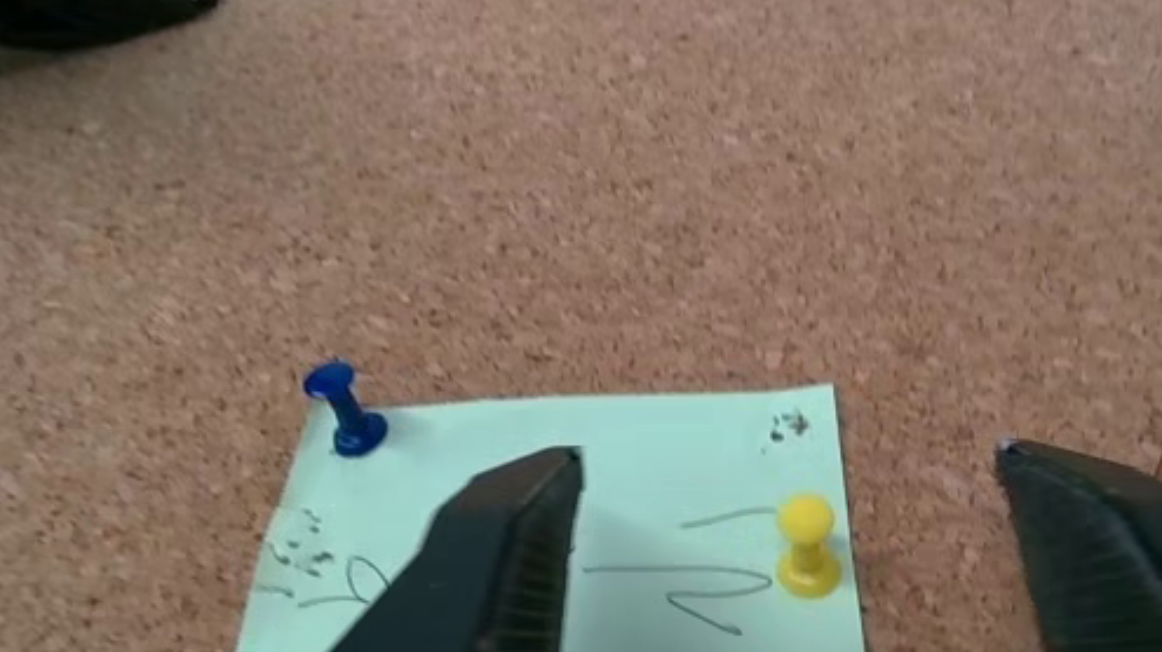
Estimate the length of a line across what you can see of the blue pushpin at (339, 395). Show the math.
Physical size ≈ 1.4 cm
Endpoints: (323, 365), (370, 452)
Apparent size = √((370 - 323)² + (452 - 365)²) = 99 px
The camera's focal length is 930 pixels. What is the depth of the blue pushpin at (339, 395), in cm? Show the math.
Distance = focal length × physical size / apparent size = 930 × 1.4 / 99 = 13.2 cm
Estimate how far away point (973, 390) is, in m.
0.132
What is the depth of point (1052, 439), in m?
0.127
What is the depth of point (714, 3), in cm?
19.8
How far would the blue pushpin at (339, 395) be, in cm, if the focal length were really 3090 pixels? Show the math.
Distance = focal length × physical size / apparent size = 3090 × 1.4 / 99 = 43.7 cm
